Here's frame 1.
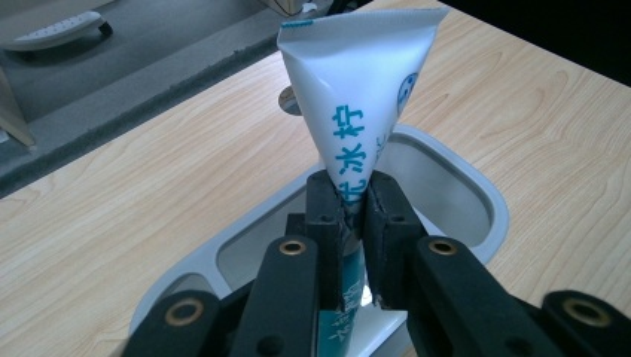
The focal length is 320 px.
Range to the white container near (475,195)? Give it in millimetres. 142
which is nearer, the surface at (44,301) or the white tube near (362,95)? white tube near (362,95)
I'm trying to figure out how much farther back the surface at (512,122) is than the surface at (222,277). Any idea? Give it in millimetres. 176
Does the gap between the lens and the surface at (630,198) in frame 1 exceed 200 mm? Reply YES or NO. YES
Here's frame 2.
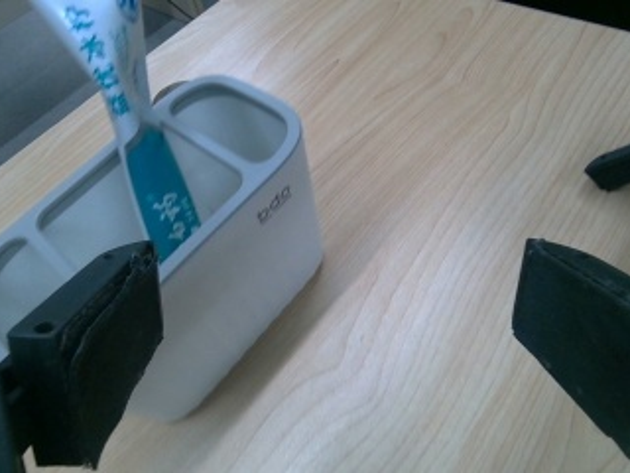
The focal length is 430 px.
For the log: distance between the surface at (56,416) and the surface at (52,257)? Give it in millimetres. 133
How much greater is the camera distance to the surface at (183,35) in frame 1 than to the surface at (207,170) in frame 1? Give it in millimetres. 1164
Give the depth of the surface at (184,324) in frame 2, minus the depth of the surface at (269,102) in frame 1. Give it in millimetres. -154
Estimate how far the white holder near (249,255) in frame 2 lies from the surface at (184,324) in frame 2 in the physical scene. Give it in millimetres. 41
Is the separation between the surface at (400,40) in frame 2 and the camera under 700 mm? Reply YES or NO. YES
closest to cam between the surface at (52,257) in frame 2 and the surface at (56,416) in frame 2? surface at (56,416) in frame 2
